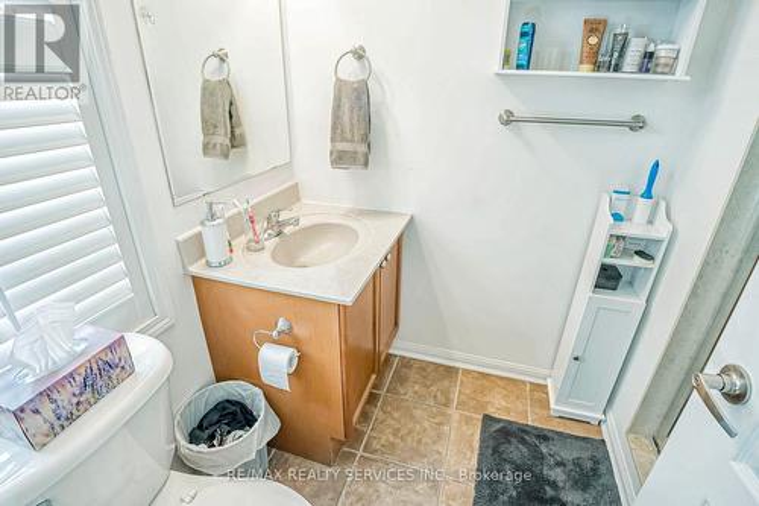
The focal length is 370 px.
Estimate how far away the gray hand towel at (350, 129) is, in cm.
156.8
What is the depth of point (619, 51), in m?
1.256
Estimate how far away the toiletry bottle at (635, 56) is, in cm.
123.1
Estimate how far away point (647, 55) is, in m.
1.239
